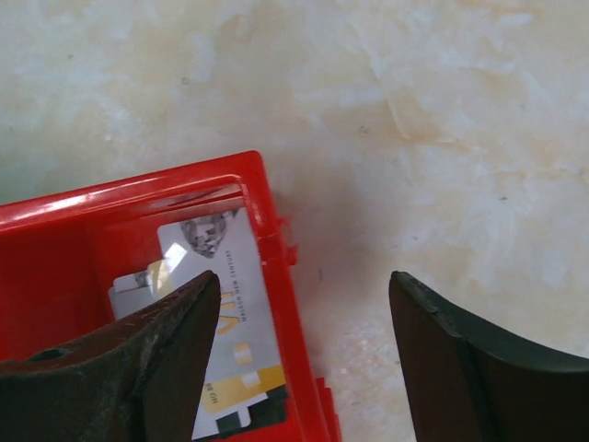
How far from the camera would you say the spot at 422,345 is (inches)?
4.3 inches
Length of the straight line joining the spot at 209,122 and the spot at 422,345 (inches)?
6.5 inches
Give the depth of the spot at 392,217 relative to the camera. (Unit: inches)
8.6 inches
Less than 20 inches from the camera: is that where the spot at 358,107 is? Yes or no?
yes
